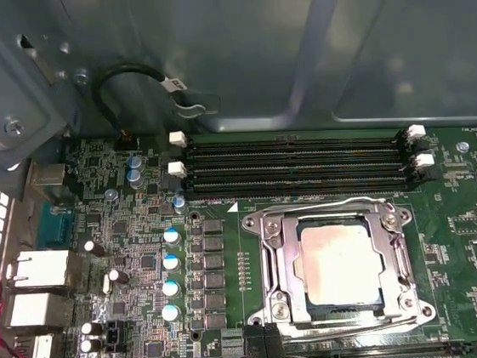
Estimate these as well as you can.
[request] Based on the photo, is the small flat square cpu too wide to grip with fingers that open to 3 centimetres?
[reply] Yes
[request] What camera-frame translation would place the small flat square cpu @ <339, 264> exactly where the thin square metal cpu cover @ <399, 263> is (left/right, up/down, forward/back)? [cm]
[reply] right by 3.5, up by 0.0, forward by 0.4
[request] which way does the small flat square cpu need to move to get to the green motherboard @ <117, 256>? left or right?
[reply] left
